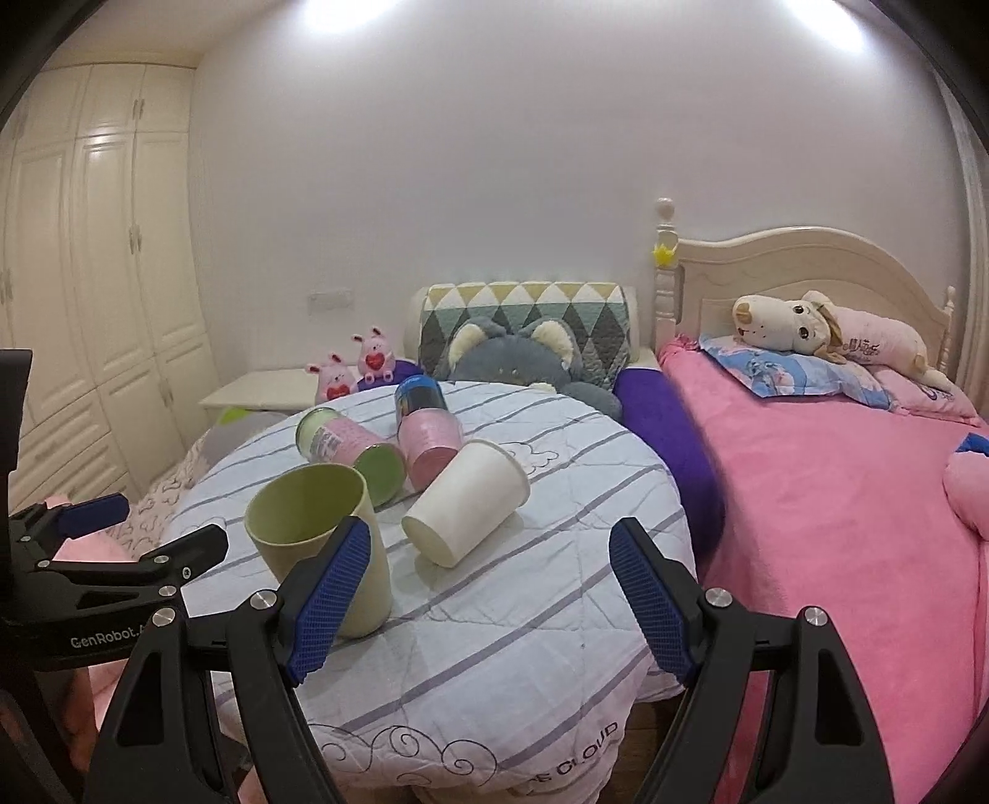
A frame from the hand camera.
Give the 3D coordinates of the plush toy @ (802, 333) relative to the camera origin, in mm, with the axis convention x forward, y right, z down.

[846, 956, -274]

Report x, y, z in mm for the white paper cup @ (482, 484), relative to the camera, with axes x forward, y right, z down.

[279, -4, 45]

